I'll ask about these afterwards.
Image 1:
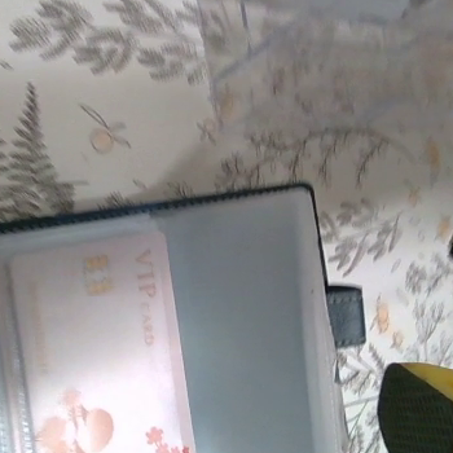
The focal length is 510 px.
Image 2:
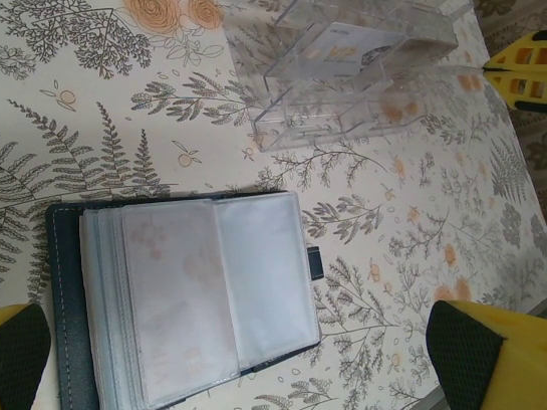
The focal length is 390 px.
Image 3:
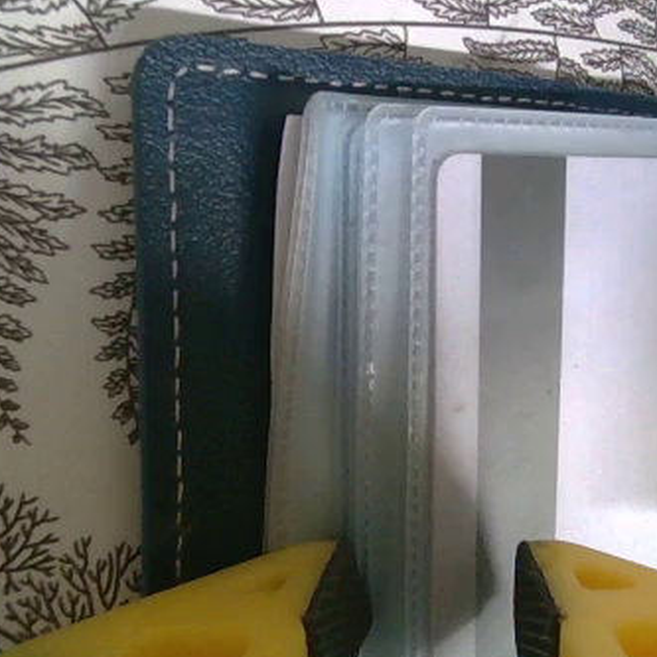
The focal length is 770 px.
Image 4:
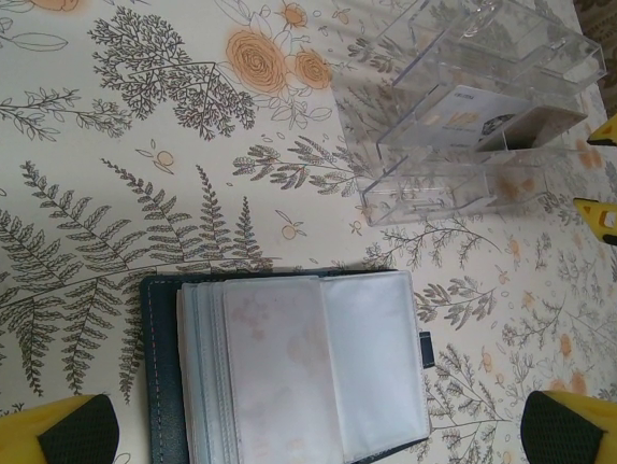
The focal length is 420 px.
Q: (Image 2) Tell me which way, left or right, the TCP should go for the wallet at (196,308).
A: left
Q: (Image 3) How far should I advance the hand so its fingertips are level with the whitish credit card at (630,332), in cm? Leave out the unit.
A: 2
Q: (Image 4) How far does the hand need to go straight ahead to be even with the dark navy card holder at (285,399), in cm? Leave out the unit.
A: 8
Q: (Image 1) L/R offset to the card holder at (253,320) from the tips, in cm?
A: right: 3
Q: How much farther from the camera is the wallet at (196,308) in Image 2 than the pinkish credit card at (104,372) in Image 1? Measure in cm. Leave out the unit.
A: 4
